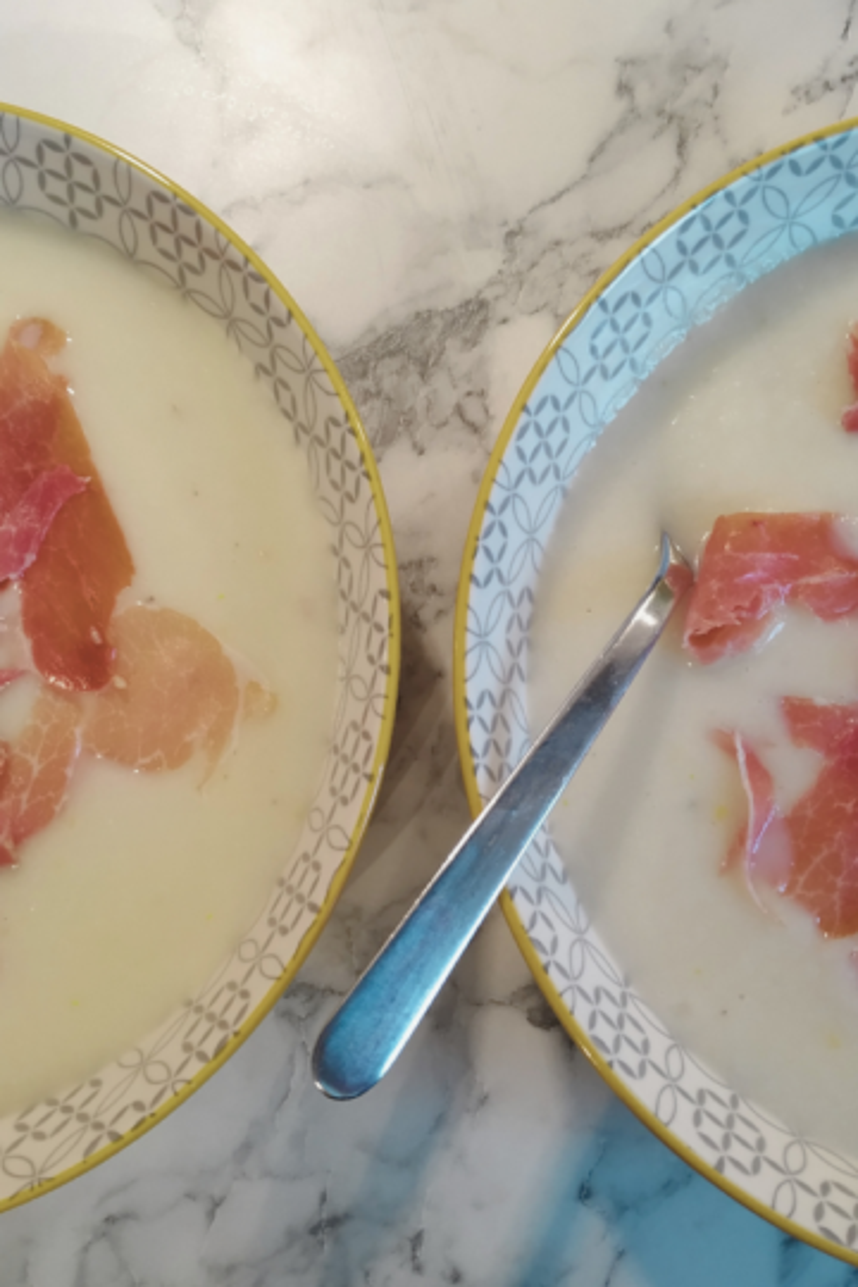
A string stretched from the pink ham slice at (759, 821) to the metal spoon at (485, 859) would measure 66 mm.
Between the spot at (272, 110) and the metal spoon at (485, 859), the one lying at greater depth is the spot at (272, 110).
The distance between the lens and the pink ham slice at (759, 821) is 274 mm.
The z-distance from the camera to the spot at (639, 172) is 320 mm.
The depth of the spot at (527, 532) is 278 mm.
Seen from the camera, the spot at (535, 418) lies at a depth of 270 mm.
